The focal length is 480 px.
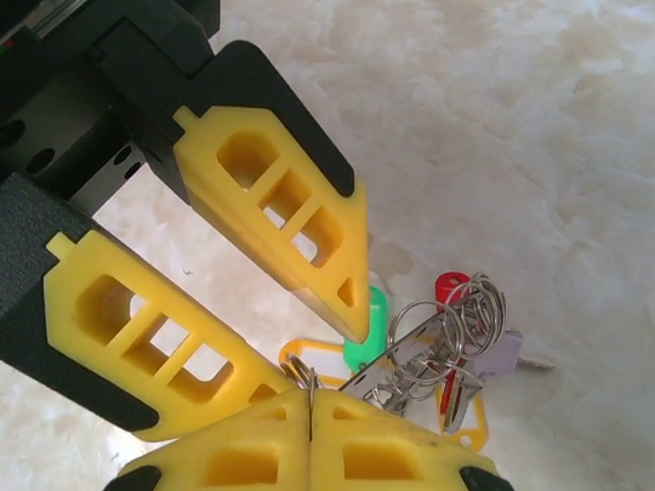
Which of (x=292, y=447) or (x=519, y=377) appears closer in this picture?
(x=292, y=447)

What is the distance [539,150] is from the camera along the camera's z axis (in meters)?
0.31

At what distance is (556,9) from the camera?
35.8 centimetres

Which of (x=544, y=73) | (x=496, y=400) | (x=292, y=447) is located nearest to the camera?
(x=292, y=447)

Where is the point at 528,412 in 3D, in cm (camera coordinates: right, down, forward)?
(9.9, 8.3, 24.0)

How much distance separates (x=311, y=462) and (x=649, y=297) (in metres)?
0.25

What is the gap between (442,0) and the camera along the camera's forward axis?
38.6 cm

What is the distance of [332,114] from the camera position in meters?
0.35

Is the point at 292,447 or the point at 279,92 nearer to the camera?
the point at 292,447

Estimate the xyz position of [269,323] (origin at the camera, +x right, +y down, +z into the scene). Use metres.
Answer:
(-0.035, 0.046, 0.286)

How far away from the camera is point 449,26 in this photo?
371mm

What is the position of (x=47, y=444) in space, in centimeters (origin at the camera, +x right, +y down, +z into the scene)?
(-16.5, 11.7, 27.6)

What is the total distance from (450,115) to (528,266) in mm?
120

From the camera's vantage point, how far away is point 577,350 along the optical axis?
0.25 metres

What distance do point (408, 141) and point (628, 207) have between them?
0.14 m

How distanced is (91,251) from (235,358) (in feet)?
0.11

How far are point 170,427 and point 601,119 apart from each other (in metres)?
0.32

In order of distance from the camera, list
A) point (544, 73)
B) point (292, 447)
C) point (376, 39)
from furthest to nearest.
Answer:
point (376, 39)
point (544, 73)
point (292, 447)

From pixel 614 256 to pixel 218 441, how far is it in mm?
264

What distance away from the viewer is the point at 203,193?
0.10 metres

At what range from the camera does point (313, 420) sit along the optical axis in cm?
7.7

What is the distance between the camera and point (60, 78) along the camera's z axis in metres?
0.08

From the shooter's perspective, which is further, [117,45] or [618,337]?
[618,337]
